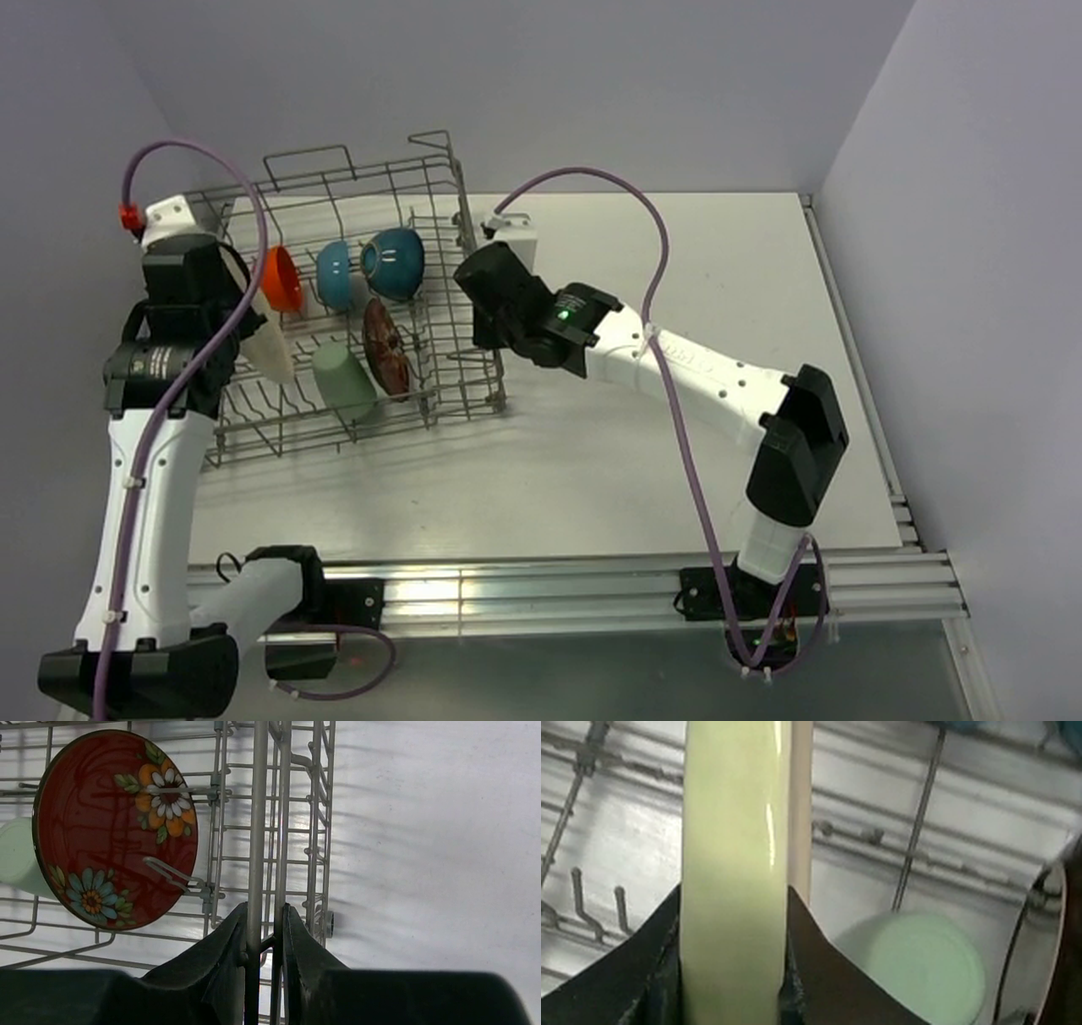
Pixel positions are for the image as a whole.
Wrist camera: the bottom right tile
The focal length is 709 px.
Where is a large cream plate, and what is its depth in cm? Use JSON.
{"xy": [744, 736], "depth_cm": 9.9}
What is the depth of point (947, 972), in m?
0.29
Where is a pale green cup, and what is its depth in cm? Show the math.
Pixel: (924, 970)
Edge pixels: (873, 915), (980, 1007)
Apparent size = √((980 − 873)² + (1007 − 915)²) = 141 px
Physical size ≈ 5.7 cm
Depth = focal length × physical size / apparent size = 709 × 5.7 / 141 = 28.7 cm
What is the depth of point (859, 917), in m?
0.44
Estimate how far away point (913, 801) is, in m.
0.45
